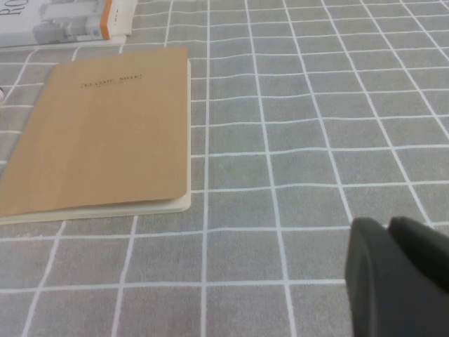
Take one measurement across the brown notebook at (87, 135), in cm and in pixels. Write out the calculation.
Real span ≈ 14.4 cm
Edges: (18, 141), (190, 128)
Apparent span = sqrt((190 - 18)^2 + (141 - 128)^2) = 172 px
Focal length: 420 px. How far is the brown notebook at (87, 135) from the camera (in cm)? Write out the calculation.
Depth = focal length * real span / apparent span = 420 * 14.4 / 172 = 35.2 cm
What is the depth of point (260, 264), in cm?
25.8
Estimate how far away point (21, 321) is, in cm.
23.9
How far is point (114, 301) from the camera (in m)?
0.245
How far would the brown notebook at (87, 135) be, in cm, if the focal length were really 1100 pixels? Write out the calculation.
Depth = focal length * real span / apparent span = 1100 * 14.4 / 172 = 92.1 cm
